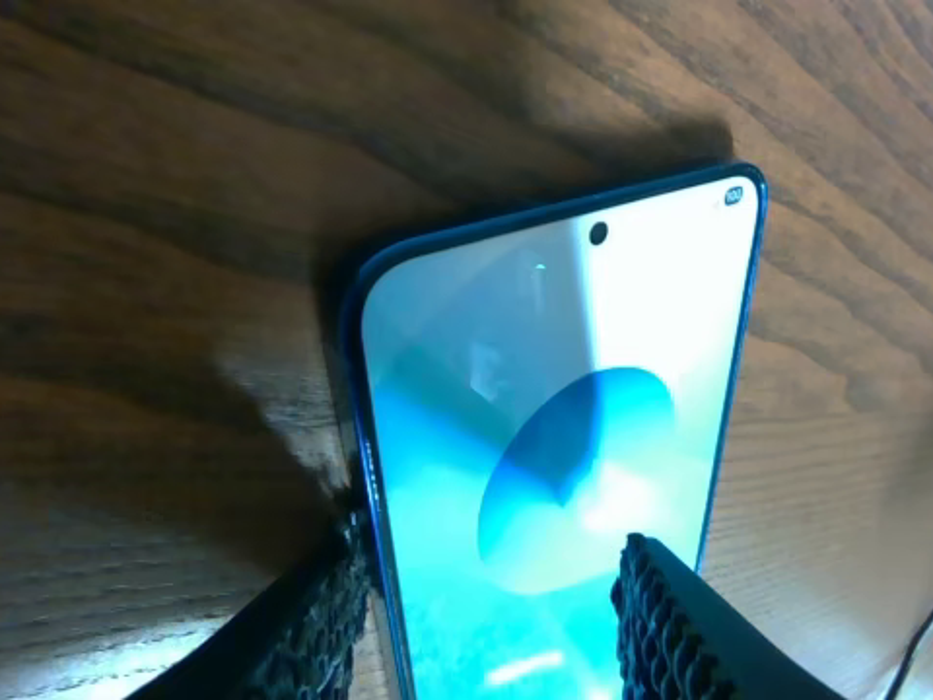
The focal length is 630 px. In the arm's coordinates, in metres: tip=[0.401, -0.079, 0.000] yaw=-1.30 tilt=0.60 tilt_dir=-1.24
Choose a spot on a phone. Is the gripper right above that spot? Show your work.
Phone: at (547, 321)
Spot straight below the gripper: (468, 558)
Error right in the picture ≈ 0.012 m
Error up in the picture ≈ 0.038 m
Picture right, in the arm's axes = (cos(yaw), sin(yaw)) = (cos(-1.30), sin(-1.30)) = (0.267, -0.964)
Picture up, in the arm's axes = (-sin(yaw), cos(yaw)) = (0.964, 0.267)
Move = error right × picture right + error up × picture up = 0.012 × (0.267, -0.964) + 0.038 × (0.964, 0.267) = (0.040, -0.001) m
Goal = tip + move = (0.401, -0.079) + (0.040, -0.001) = (0.441, -0.080) m
Distance to move = √(0.040² + (-0.001)²) = 0.040 m
Lined up (within 0.02 m)? 0.040 ≥ 0.02, so no
